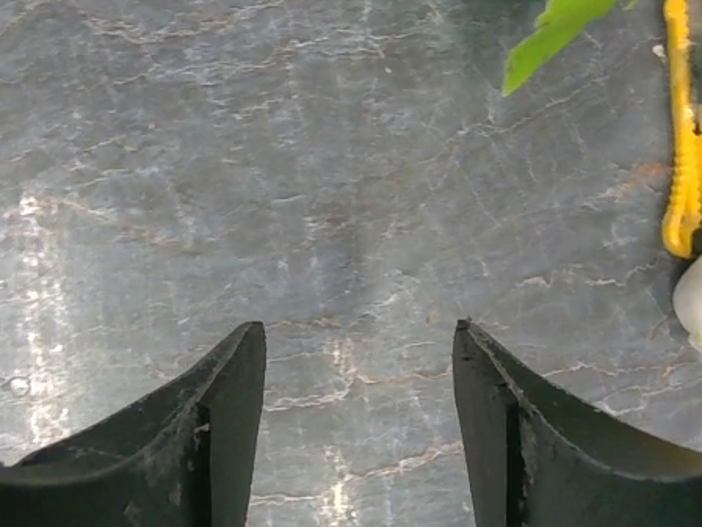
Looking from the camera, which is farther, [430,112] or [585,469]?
[430,112]

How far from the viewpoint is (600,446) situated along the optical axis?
7.7 centimetres

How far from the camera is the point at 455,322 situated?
0.251 metres

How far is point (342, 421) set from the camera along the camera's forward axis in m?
0.249

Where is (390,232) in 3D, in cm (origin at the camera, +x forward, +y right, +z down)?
(24.3, 1.6, -1.2)

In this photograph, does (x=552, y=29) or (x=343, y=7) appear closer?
(x=552, y=29)

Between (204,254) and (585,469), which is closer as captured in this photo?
(585,469)

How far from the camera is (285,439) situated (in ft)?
0.809

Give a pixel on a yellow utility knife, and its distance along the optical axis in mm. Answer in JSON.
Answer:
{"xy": [699, 91], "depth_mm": 242}

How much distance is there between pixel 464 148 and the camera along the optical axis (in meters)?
0.243

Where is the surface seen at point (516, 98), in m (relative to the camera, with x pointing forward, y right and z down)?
(0.243, 0.066, -0.066)

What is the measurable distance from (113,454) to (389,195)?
0.581ft

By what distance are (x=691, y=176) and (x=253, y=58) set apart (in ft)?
0.599

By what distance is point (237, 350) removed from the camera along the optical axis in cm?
12.3

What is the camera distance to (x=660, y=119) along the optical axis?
0.253 metres

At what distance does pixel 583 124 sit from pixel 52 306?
219mm

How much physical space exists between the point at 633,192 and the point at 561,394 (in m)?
0.185

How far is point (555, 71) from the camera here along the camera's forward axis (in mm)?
244
